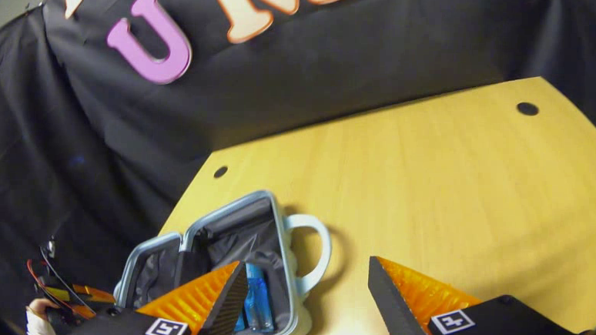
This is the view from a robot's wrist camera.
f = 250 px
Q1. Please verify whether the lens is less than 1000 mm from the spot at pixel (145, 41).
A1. yes

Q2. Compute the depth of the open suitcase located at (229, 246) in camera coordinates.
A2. 485 mm.

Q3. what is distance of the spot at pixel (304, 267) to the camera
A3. Approximately 396 mm.

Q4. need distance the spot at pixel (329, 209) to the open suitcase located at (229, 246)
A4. It's about 230 mm.

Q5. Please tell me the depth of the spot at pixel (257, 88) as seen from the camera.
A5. The camera is 643 mm from the spot at pixel (257, 88).

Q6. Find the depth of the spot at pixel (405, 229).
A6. The spot at pixel (405, 229) sits about 362 mm away.

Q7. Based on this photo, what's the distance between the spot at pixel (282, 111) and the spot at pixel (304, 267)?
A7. The distance is about 485 mm.

